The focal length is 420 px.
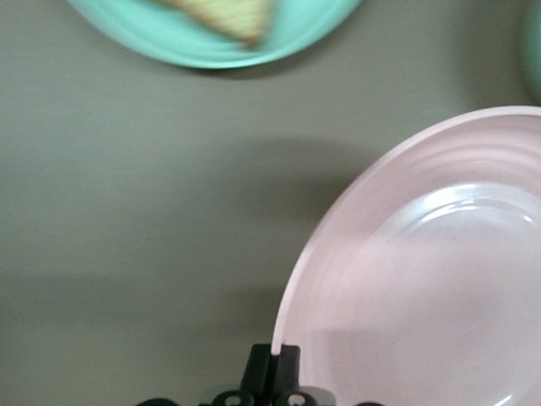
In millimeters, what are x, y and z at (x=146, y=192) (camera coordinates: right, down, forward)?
(-81, -6, 280)

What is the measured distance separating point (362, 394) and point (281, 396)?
91mm

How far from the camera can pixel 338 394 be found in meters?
0.189

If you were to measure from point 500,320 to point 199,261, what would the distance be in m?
0.186

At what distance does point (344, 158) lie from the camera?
280 millimetres

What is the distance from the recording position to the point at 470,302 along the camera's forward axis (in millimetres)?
189

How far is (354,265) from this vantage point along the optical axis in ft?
0.607

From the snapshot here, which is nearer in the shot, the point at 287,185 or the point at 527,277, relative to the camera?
the point at 527,277

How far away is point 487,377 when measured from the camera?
194 millimetres

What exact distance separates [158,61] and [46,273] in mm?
157

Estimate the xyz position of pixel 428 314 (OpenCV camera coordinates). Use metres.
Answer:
(0.075, 0.053, 0.190)

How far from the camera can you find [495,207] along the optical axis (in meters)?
0.186

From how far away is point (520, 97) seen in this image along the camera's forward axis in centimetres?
27.7

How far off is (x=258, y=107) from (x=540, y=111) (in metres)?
0.165

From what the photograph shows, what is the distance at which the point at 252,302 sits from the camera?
0.946 feet

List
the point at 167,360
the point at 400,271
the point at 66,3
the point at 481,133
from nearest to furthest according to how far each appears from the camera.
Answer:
the point at 481,133
the point at 400,271
the point at 66,3
the point at 167,360

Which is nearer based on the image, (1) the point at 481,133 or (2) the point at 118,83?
(1) the point at 481,133
